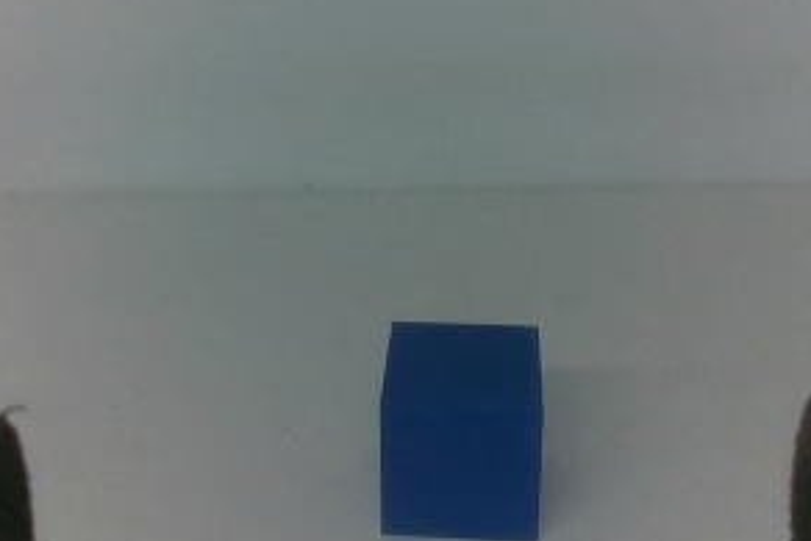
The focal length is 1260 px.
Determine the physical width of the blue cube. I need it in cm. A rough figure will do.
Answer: My estimate is 5 centimetres.
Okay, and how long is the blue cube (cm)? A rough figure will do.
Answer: About 7 centimetres.
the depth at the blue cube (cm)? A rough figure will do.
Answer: Maybe 40 centimetres.
